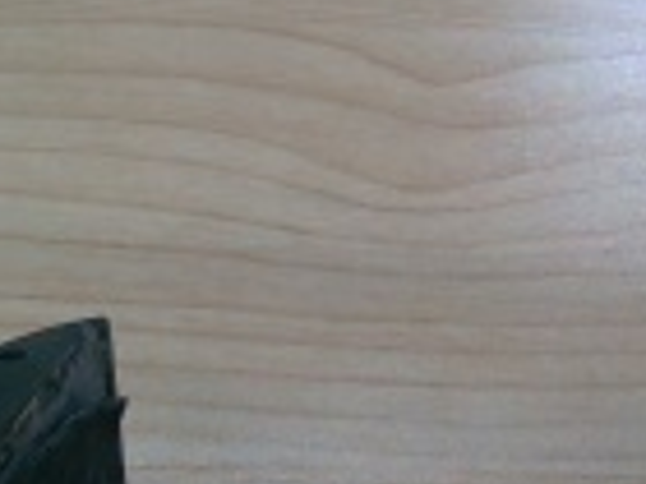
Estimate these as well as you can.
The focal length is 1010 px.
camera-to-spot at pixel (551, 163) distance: 153 mm.
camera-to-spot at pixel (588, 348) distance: 130 mm.
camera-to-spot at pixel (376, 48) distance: 172 mm.
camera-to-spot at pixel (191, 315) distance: 135 mm.
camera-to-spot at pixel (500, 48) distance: 172 mm.
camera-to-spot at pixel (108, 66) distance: 170 mm.
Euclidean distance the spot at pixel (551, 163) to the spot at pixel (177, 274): 59 mm.
